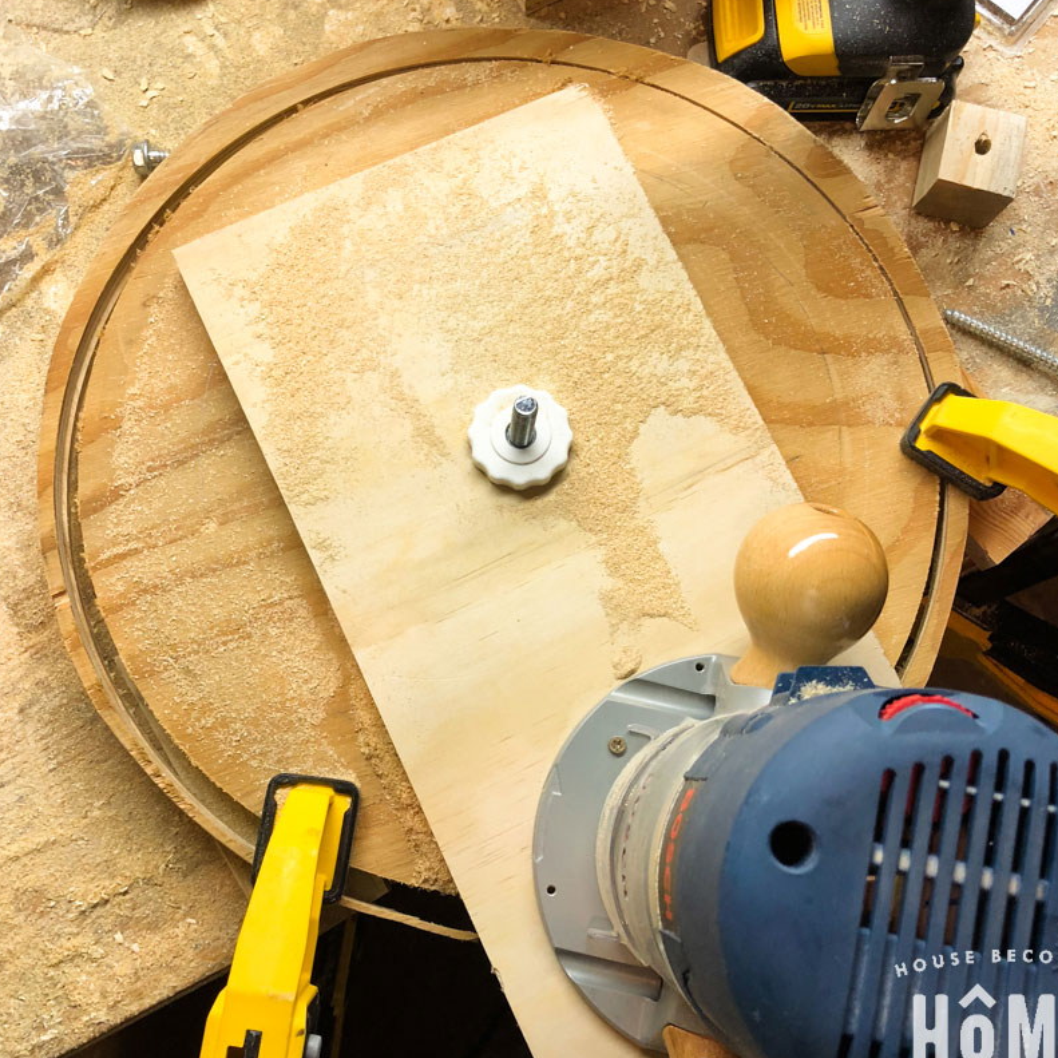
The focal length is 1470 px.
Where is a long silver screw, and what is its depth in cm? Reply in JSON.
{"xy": [1041, 357], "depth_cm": 68.9}
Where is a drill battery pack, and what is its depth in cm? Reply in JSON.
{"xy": [835, 32], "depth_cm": 67.1}
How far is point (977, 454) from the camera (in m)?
0.608
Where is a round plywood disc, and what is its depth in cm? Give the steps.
Location: (214, 506)
Opposite edges: (54, 579), (870, 205)
Size in pixels = sqrt((870 - 54)^2 + (579 - 205)^2) = 898 px
Real size: about 37.5 cm
Depth = focal length * real size / size in pixels = 1470 * 37.5 / 898 = 61.4 cm
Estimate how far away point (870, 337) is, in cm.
62.1
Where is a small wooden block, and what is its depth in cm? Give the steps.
Location: (970, 163)
Opposite edges: (943, 217), (997, 110)
Size in pixels = sqrt((997 - 943)^2 + (217 - 110)^2) = 120 px
Real size: about 5.6 cm
Depth = focal length * real size / size in pixels = 1470 * 5.6 / 120 = 68.6 cm
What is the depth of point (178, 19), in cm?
71.9
